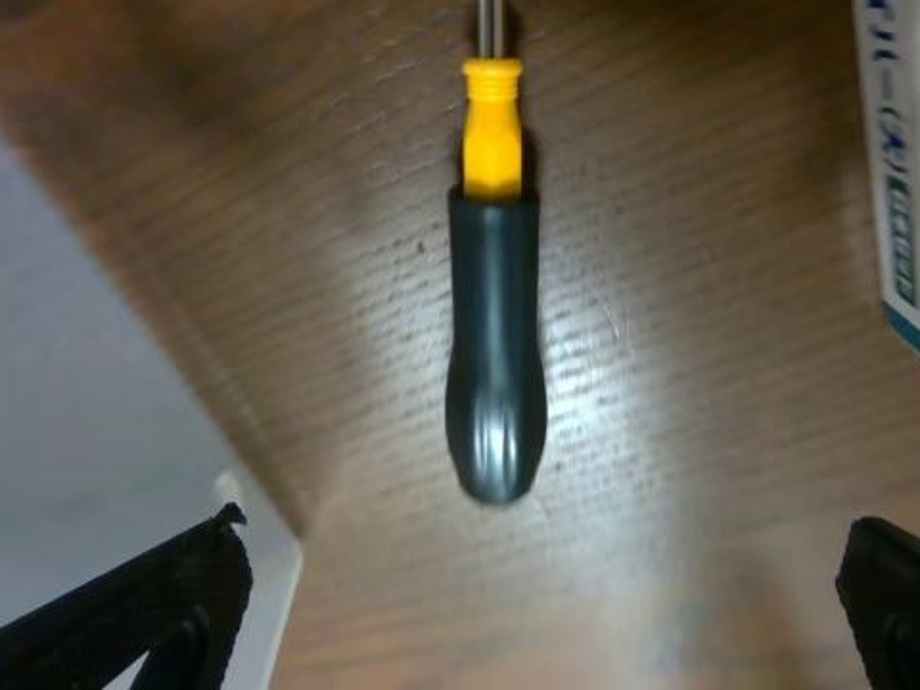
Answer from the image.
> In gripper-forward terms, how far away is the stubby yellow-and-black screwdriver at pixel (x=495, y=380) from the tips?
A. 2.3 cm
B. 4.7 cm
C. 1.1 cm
B. 4.7 cm
